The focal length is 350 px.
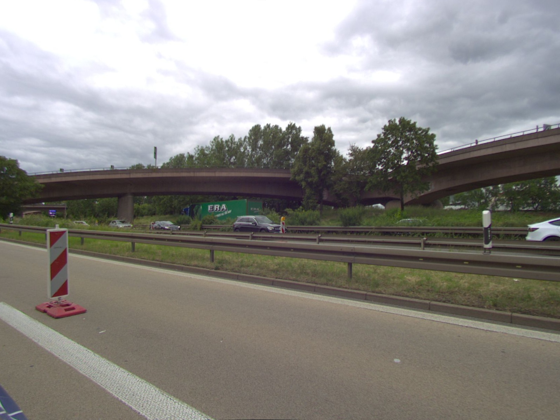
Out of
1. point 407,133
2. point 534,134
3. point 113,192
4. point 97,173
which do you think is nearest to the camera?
point 534,134

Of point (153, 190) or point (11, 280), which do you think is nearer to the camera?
point (11, 280)

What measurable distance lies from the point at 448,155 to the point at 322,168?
15.4 meters

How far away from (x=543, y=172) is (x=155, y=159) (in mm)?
45805

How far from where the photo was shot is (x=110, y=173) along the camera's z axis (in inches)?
1920

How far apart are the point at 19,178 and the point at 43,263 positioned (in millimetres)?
34680

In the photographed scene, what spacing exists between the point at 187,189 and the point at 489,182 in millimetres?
40302

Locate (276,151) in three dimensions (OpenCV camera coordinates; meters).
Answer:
(-0.72, -11.67, 71.55)

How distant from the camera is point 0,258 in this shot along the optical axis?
1188 cm

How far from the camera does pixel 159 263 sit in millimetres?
9672

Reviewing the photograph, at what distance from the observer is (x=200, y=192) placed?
54.1 m

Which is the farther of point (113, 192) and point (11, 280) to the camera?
point (113, 192)

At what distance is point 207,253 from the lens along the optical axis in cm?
1106

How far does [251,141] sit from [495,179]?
165ft

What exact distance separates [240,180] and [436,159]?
27443 mm

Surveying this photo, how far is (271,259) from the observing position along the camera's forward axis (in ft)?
31.2

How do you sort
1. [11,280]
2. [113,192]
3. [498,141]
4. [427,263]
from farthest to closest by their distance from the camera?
[113,192] → [498,141] → [11,280] → [427,263]

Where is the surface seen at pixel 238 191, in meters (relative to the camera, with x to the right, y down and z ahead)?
(-6.63, -2.93, 55.85)

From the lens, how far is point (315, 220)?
86.4ft

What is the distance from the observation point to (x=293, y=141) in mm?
72215

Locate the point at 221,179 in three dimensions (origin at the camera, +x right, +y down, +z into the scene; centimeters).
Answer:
(-894, -449, 5226)

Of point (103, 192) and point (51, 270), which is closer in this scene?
point (51, 270)

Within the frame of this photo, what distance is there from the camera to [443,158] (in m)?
43.0
